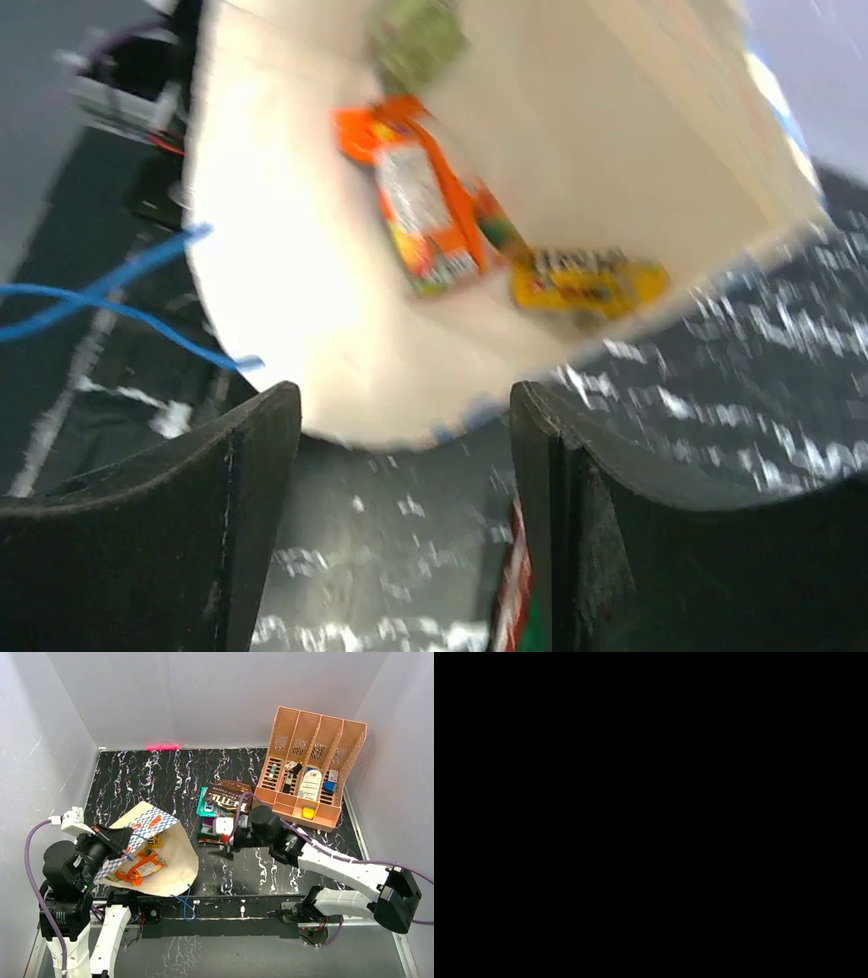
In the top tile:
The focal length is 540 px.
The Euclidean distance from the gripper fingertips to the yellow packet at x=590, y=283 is 12 inches.
